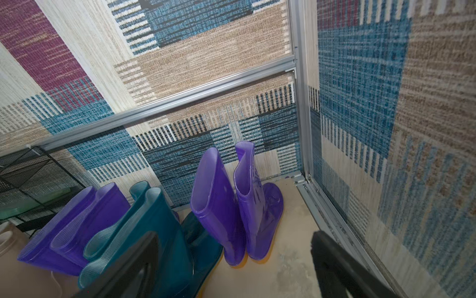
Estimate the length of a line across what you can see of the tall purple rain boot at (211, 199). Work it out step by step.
True span ≈ 26.4 cm
Edge pixels: (198, 164), (237, 265)
Span in the image = √((237 - 198)² + (265 - 164)²) = 108 px
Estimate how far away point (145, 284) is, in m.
0.08
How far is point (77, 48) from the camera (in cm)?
42.6
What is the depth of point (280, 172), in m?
0.68
